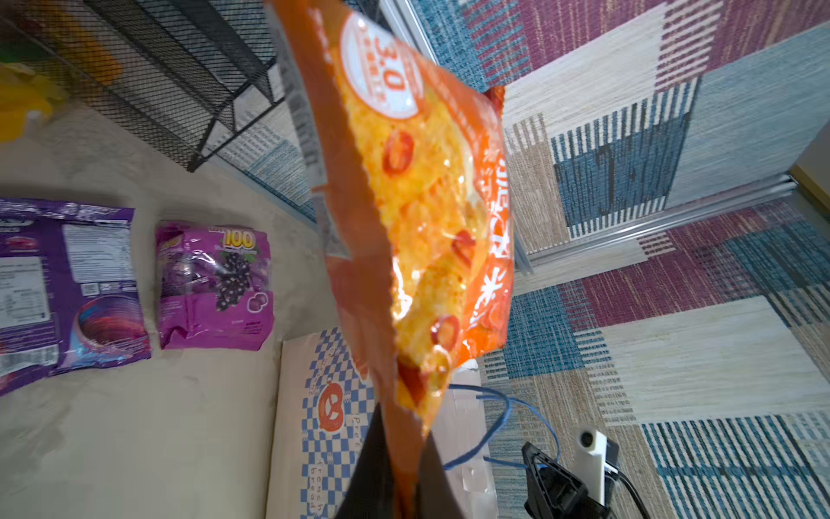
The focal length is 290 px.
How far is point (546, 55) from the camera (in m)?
0.419
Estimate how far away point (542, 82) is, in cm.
45.2
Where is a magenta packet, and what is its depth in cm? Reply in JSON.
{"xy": [211, 262], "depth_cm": 37.8}
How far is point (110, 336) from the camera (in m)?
0.304
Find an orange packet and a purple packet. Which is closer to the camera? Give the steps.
Orange packet: pixel (402, 143), depth ≈ 7.1 cm
Purple packet: pixel (70, 309), depth ≈ 28.1 cm
Depths: 7.1 < 28.1
Closer to the camera: orange packet
